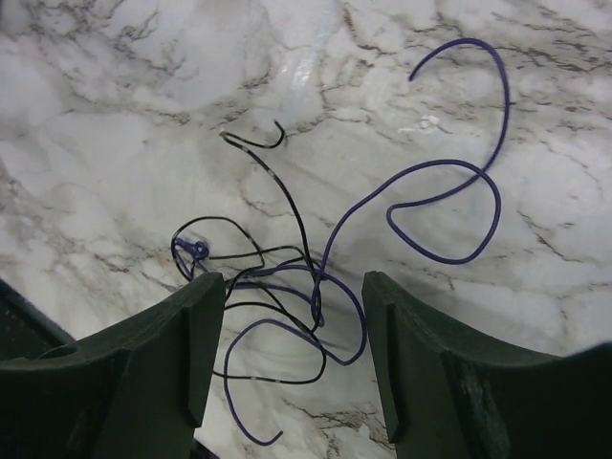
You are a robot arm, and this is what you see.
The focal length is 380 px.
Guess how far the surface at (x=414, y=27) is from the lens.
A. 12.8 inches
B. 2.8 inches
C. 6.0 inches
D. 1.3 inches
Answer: C
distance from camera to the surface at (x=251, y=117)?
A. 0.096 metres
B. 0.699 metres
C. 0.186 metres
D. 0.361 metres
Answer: C
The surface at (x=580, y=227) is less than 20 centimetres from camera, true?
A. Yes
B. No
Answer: A
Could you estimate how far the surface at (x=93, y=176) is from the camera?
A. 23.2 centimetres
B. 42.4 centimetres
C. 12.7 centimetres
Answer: A
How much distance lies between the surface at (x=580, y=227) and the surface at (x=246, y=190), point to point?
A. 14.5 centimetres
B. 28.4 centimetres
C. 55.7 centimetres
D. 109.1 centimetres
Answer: A
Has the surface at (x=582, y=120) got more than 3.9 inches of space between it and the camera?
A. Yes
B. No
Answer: A
